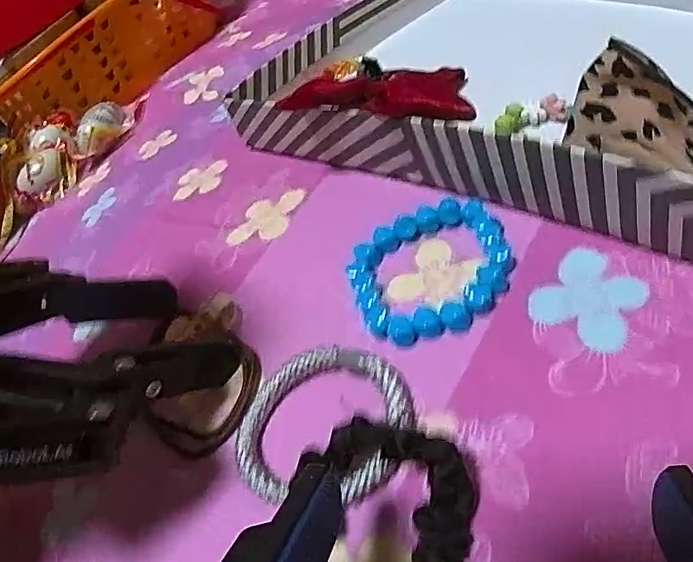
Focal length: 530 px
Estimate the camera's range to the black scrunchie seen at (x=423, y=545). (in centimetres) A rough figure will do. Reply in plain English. 12 cm from the camera.
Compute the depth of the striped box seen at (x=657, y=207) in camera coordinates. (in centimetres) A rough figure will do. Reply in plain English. Roughly 14 cm.
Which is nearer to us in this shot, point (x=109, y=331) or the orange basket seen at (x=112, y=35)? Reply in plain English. Should be point (x=109, y=331).
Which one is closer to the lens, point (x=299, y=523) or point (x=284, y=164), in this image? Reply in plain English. Should be point (x=299, y=523).
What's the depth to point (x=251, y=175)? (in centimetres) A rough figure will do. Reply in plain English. Its depth is about 30 cm.
